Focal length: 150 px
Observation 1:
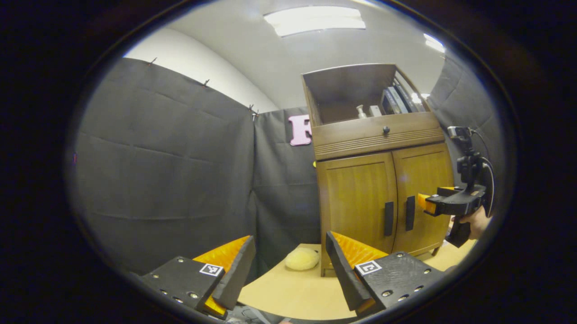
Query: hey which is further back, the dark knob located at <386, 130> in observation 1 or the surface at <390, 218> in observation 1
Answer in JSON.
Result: {"result": "dark knob located at <386, 130> in observation 1"}
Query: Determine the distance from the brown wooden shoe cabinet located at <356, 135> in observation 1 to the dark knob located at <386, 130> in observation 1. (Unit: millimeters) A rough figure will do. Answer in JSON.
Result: {"result_mm": 107}
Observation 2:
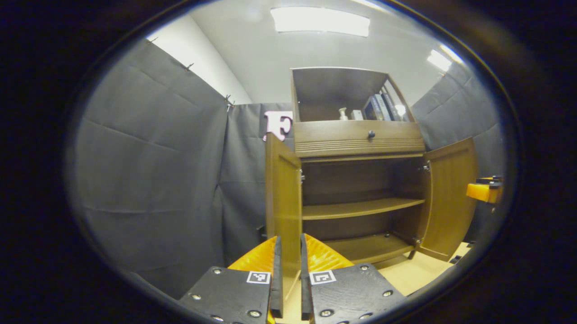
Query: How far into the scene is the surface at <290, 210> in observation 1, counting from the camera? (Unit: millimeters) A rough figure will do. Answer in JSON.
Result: {"result_mm": 849}
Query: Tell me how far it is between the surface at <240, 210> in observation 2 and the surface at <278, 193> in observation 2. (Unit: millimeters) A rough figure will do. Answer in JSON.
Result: {"result_mm": 899}
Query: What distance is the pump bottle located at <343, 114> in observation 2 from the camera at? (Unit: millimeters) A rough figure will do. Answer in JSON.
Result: {"result_mm": 804}
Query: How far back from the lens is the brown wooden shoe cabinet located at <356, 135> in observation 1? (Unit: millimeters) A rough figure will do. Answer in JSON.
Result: {"result_mm": 432}
